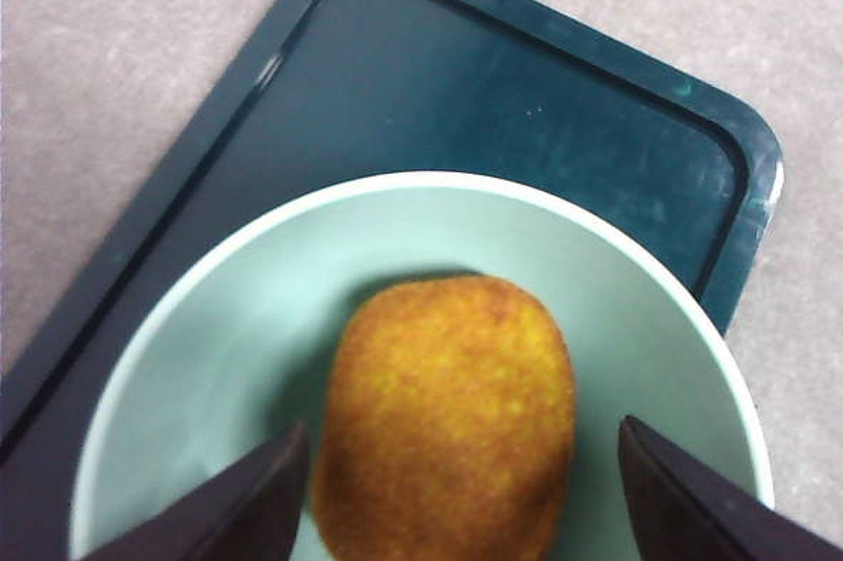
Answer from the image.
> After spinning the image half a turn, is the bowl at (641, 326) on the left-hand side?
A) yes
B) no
A) yes
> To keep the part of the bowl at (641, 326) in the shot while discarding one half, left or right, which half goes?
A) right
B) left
B) left
